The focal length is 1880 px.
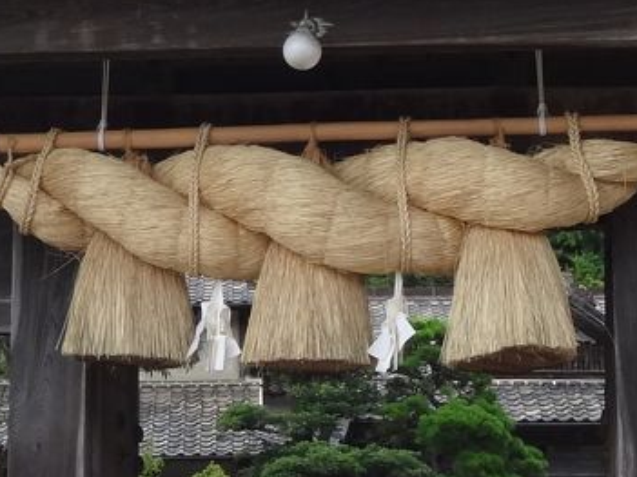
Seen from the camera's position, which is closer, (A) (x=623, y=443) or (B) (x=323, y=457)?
(A) (x=623, y=443)

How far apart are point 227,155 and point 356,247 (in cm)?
73

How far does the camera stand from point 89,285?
26.2ft

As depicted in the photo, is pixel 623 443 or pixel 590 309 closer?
pixel 623 443

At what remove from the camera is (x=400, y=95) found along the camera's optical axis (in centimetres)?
885

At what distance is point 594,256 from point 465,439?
37.1 ft

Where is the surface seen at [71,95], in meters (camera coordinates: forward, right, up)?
(8.97, -1.18, 0.69)

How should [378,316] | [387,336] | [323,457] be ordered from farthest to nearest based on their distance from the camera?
[378,316]
[323,457]
[387,336]

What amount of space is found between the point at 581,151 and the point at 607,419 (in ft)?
5.42

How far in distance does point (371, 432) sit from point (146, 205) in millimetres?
14946

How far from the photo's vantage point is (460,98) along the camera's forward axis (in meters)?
8.82

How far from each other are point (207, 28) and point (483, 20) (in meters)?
1.13

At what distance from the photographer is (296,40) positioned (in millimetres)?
7491

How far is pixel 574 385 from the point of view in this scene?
2474cm

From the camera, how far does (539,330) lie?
7441mm

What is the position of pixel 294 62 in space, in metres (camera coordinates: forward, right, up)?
(7.47, -0.09, 0.70)

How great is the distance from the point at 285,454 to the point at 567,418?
428cm

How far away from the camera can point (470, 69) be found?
29.4 ft

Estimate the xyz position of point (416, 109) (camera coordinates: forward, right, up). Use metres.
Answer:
(8.83, 0.46, 0.60)

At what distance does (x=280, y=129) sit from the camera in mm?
8057

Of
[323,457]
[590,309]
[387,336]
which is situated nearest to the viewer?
[387,336]

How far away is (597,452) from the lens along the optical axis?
2383 centimetres

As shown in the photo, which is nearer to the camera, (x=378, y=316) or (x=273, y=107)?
(x=273, y=107)
